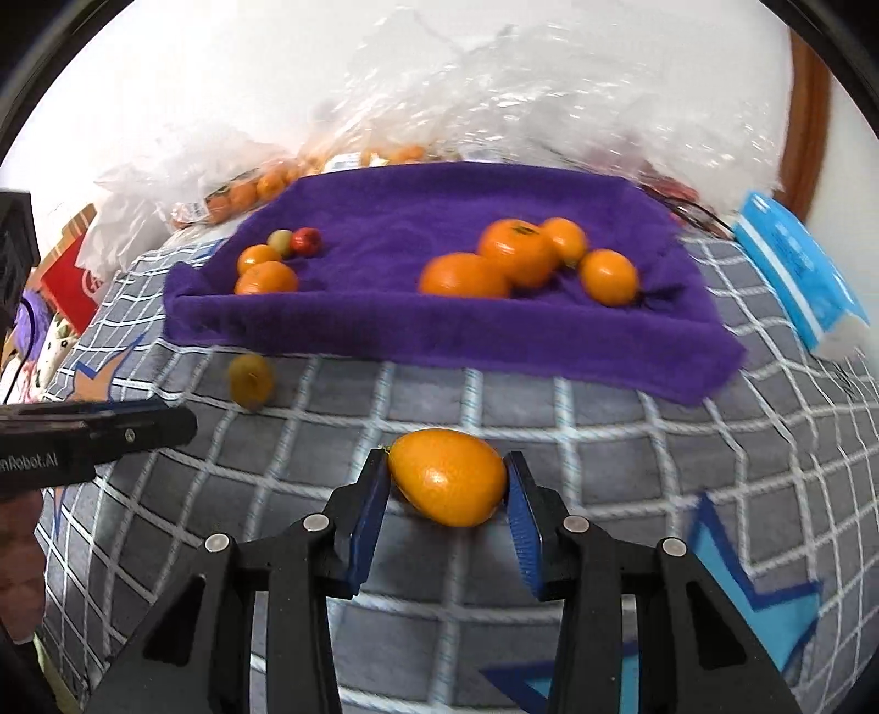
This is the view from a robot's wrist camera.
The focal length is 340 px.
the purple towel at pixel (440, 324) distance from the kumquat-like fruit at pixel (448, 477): 7 cm.
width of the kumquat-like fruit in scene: 4 cm.
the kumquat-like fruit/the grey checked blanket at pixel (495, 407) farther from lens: The grey checked blanket.
